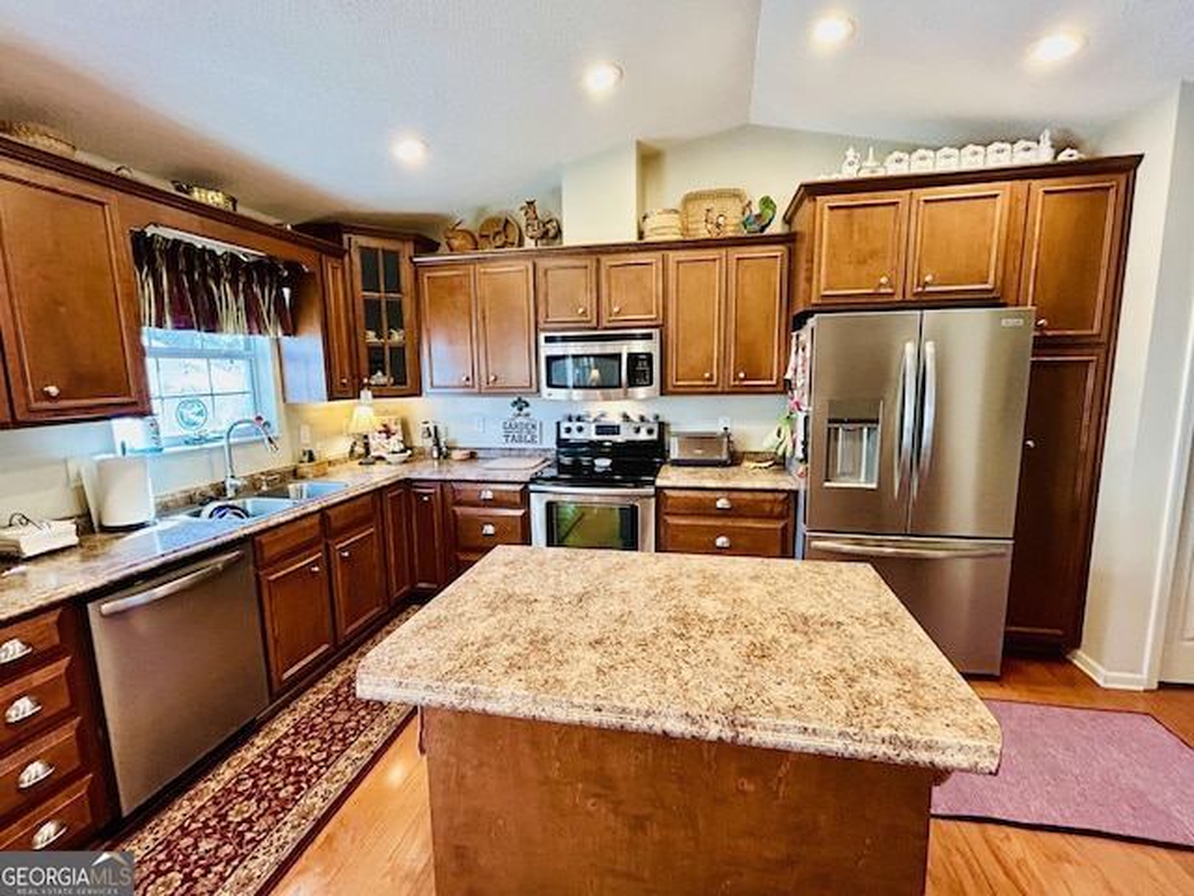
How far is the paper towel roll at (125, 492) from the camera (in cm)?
214.3
